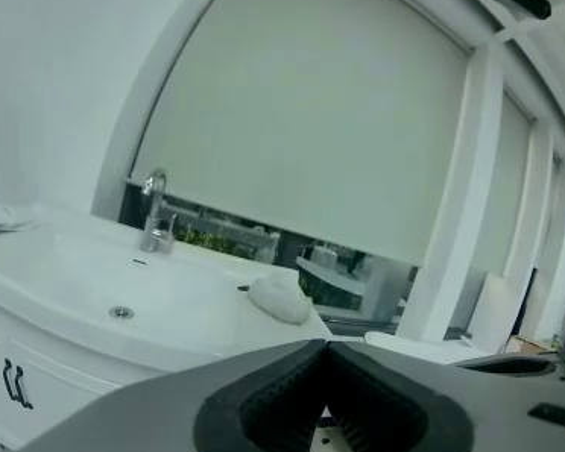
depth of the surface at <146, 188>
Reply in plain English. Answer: Roughly 55.7 cm from the viewpoint.
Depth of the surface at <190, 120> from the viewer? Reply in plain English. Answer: Roughly 89.1 cm from the viewpoint.
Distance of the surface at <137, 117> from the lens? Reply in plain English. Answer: About 79.9 cm.
